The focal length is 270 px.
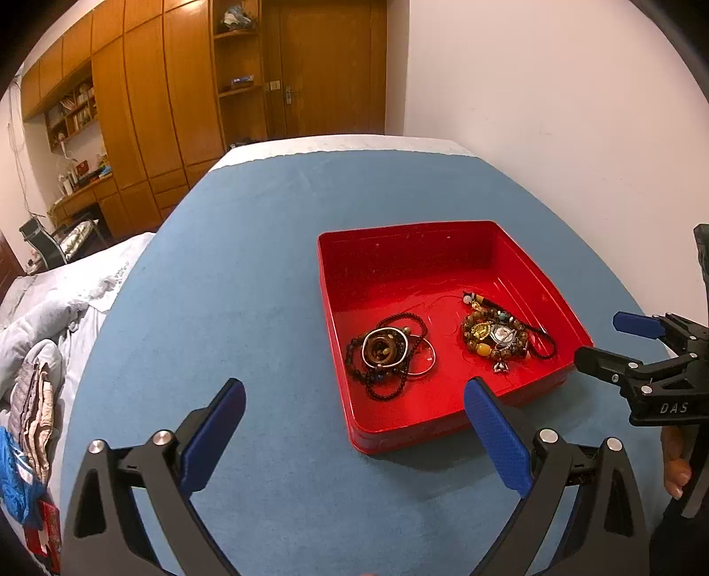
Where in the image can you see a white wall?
(553,111)

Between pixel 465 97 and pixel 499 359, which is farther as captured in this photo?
pixel 465 97

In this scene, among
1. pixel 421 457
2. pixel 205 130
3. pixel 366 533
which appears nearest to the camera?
pixel 366 533

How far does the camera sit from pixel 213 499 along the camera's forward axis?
16.2cm

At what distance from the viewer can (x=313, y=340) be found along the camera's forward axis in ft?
0.926

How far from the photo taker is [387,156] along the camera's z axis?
752 millimetres

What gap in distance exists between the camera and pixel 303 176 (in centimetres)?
61.4

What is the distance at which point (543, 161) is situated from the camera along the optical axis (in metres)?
0.598

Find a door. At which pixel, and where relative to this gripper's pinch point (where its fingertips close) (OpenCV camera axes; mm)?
(328,66), offset (-219, -2044, 1557)

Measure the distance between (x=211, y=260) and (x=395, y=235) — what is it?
28.1 centimetres

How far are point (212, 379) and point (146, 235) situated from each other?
4.383ft

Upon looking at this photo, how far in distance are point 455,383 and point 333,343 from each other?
128 millimetres

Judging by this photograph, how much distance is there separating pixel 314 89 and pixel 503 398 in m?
2.574

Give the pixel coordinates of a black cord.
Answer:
(547,356)

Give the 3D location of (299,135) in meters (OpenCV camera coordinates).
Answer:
(-0.498, -1.510, 2.134)

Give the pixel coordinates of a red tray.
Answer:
(541, 283)

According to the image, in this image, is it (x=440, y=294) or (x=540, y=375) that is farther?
(x=440, y=294)

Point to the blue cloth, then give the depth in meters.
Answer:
(230, 275), 0.358 meters

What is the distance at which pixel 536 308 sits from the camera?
28.1cm

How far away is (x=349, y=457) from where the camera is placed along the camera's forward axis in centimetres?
19.9

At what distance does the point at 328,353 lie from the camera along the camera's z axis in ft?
0.891

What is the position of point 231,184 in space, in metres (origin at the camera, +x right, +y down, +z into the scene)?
(-0.319, -0.302, 0.612)
